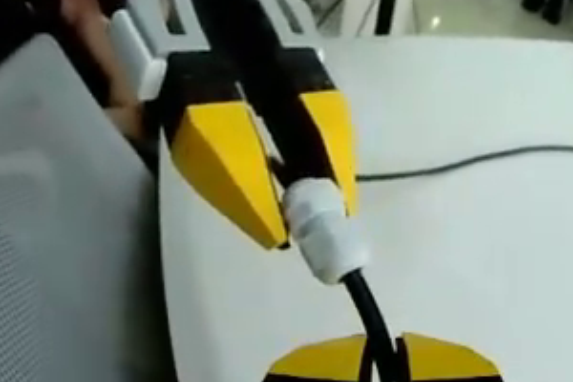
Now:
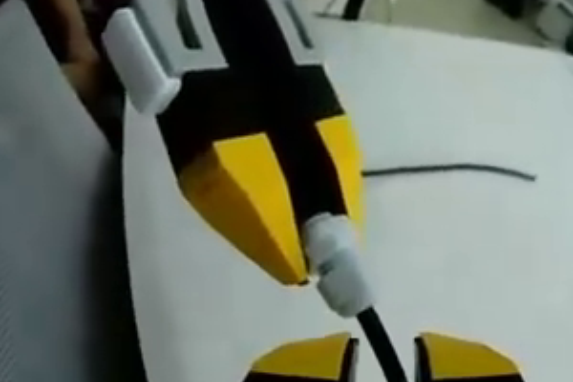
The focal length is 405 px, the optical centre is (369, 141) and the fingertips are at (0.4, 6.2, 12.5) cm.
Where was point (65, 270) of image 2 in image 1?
[109, 297]
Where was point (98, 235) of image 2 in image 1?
[141, 261]
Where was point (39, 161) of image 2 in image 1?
[77, 186]
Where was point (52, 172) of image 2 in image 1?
[92, 198]
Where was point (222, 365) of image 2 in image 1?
[252, 377]
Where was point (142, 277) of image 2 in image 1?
[178, 296]
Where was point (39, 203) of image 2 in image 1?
[79, 223]
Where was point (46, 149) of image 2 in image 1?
[85, 175]
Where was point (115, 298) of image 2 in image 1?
[154, 318]
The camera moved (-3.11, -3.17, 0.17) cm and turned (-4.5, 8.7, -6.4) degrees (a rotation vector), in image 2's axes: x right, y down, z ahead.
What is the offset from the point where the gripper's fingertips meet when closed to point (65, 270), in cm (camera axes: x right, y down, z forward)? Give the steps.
Same point in image 1: (109, 297)
Lens distortion: too large to triangulate
Estimated depth ≈ 21.7 cm
Right of the camera ≈ -21.6 cm
Down from the camera ≈ 9.1 cm
From the fingertips = (right, down, depth) − fingertips = (-21.6, 9.1, 21.7) − (0.4, 6.2, 12.5) = (-22.0, 2.9, 9.2) cm
Is that point where the fingertips would close? no
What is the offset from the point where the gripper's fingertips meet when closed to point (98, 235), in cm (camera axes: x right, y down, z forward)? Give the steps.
Same point in image 1: (141, 261)
Lens distortion: too large to triangulate
Estimated depth ≈ 26.4 cm
Right of the camera ≈ -21.7 cm
Down from the camera ≈ 7.5 cm
From the fingertips = (right, down, depth) − fingertips = (-21.7, 7.5, 26.4) − (0.4, 6.2, 12.5) = (-22.1, 1.3, 13.9) cm
Is that point where the fingertips would close? no
